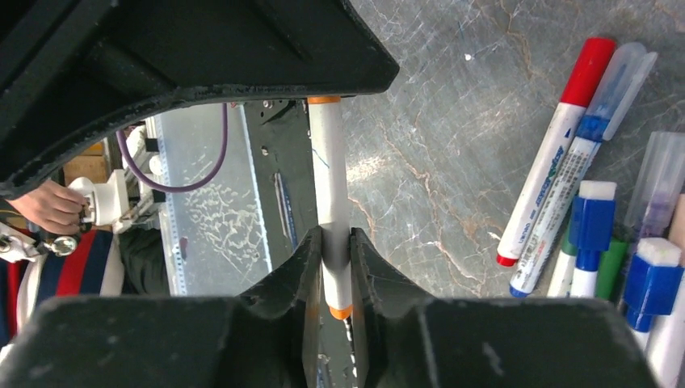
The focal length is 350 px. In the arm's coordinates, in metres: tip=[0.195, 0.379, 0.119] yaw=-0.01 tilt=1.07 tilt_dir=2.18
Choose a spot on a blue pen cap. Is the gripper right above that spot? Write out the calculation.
Blue pen cap: at (655, 272)
Spot straight below the gripper: (464, 210)
Gap right in the picture ≈ 0.095 m
Gap up in the picture ≈ -0.015 m
Picture right, in the arm's axes = (cos(yaw), sin(yaw)) = (cos(-0.01), sin(-0.01)) = (1.000, -0.010)
Picture up, in the arm's axes = (-sin(yaw), cos(yaw)) = (0.010, 1.000)
Move = gap right * picture right + gap up * picture up = 0.095 * (1.000, -0.010) + (-0.015) * (0.010, 1.000) = (0.095, -0.016) m
New position = tip + move = (0.195, 0.379) + (0.095, -0.016) = (0.290, 0.363) m
Distance to move = sqrt(0.095^2 + (-0.016)^2) = 0.096 m
Lined up (within 0.02 m)? 0.096 >= 0.02, so no
